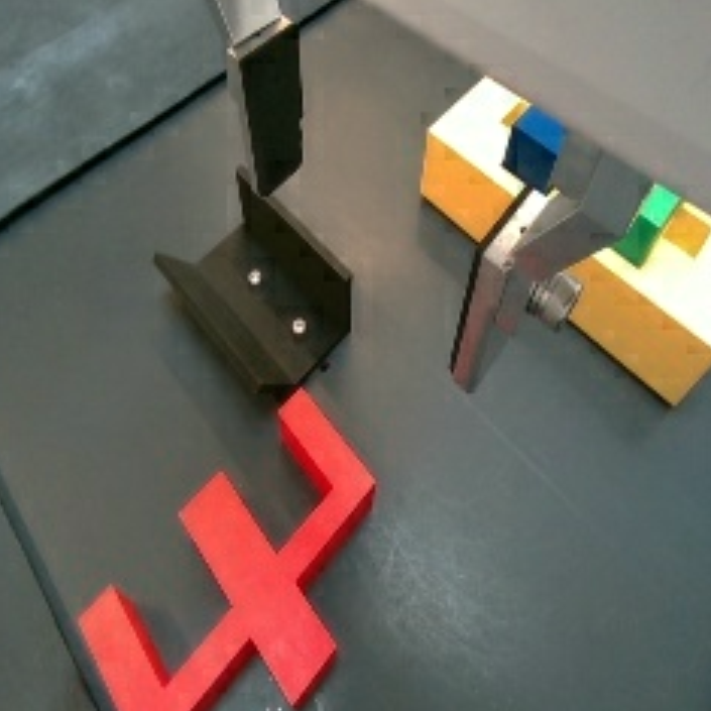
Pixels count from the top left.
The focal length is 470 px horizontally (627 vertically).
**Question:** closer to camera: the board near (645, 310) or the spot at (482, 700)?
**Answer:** The spot at (482, 700) is closer to the camera.

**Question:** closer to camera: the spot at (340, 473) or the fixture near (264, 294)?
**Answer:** The spot at (340, 473) is closer to the camera.

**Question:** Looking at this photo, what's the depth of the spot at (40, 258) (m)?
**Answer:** It's about 0.381 m away.

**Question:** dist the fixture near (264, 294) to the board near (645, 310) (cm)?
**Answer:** My estimate is 26.7 cm.

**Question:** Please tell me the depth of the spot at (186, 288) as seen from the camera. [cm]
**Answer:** Maybe 32.7 cm.

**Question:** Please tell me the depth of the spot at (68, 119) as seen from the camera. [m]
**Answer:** 0.408 m.

